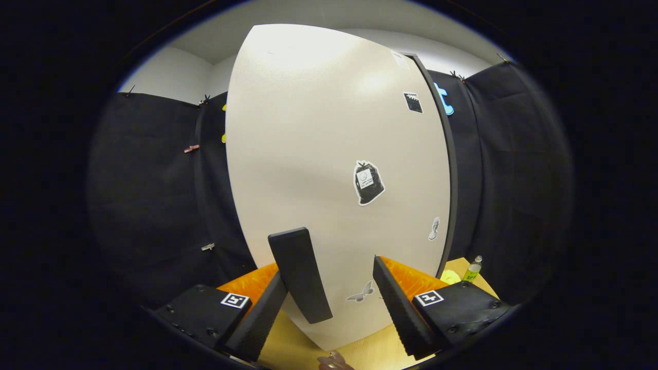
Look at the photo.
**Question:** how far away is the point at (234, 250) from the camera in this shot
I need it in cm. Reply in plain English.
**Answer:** From where the picture was taken, the point at (234, 250) is about 79 centimetres away.

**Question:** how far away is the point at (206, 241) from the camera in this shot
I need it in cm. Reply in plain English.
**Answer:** From where the picture was taken, the point at (206, 241) is about 76 centimetres away.

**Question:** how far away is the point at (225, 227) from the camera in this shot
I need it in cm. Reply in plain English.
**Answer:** From where the picture was taken, the point at (225, 227) is about 78 centimetres away.

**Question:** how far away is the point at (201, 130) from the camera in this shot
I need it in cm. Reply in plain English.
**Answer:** From where the picture was taken, the point at (201, 130) is about 74 centimetres away.

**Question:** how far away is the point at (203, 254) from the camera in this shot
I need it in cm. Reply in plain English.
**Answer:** From where the picture was taken, the point at (203, 254) is about 72 centimetres away.

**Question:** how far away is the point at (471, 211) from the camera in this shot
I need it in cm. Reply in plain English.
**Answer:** From where the picture was taken, the point at (471, 211) is about 73 centimetres away.

